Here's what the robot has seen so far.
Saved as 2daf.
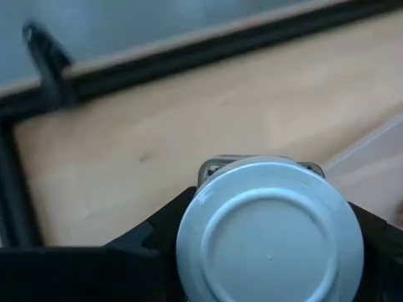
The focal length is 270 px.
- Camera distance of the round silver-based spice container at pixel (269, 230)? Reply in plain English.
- From the viewpoint of this photo, the round silver-based spice container at pixel (269, 230) is 2.5 inches away.
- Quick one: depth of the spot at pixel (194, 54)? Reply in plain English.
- From the look of it, the spot at pixel (194, 54) is 10.4 inches from the camera.
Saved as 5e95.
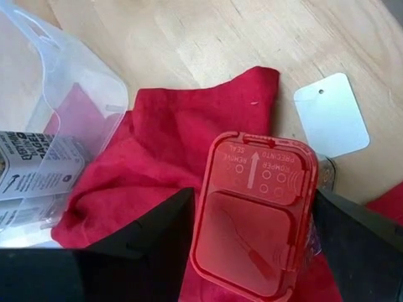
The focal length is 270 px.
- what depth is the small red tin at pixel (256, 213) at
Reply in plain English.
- The z-distance from the camera to the small red tin at pixel (256, 213) is 4.0 inches.
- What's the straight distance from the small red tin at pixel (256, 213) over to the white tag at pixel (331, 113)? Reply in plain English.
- Taking depth into account, the small red tin at pixel (256, 213) and the white tag at pixel (331, 113) are 4.1 inches apart.
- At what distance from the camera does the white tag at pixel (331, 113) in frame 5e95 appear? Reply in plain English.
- In camera coordinates, the white tag at pixel (331, 113) in frame 5e95 has a depth of 6.7 inches.
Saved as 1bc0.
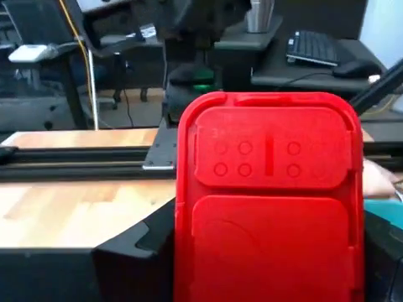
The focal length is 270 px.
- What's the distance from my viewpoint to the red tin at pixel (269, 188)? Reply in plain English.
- From the look of it, the red tin at pixel (269, 188) is 2.5 inches from the camera.
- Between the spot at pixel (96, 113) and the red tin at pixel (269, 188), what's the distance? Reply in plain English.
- The segment joining the spot at pixel (96, 113) and the red tin at pixel (269, 188) has a length of 27.2 inches.
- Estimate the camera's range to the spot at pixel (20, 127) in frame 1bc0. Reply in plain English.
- Measured from the camera, the spot at pixel (20, 127) in frame 1bc0 is 111.4 inches away.
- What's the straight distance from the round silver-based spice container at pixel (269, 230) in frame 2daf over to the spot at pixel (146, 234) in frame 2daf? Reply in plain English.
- The distance from the round silver-based spice container at pixel (269, 230) in frame 2daf to the spot at pixel (146, 234) in frame 2daf is 1.2 inches.
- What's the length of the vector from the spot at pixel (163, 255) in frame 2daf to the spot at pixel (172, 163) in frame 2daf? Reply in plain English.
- The actual distance between the spot at pixel (163, 255) in frame 2daf and the spot at pixel (172, 163) in frame 2daf is close to 7.4 inches.
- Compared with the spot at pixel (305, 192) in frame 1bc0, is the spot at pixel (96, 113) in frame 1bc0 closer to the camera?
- No
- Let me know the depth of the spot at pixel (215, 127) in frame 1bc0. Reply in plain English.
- The distance from the camera to the spot at pixel (215, 127) in frame 1bc0 is 2.7 inches.
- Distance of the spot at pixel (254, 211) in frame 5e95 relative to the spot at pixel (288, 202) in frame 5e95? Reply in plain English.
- The direct distance between the spot at pixel (288, 202) in frame 5e95 and the spot at pixel (254, 211) in frame 5e95 works out to 0.5 inches.
